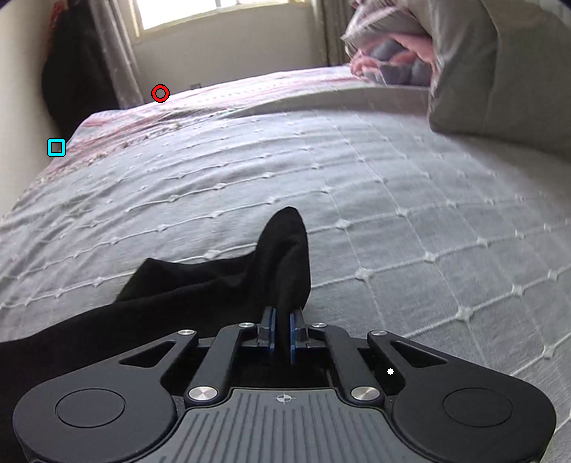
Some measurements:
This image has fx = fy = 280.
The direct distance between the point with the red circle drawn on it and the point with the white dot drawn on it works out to 93.7 in.
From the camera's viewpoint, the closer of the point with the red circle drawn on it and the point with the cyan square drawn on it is the point with the cyan square drawn on it.
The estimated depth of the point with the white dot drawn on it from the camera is 2.7 in.
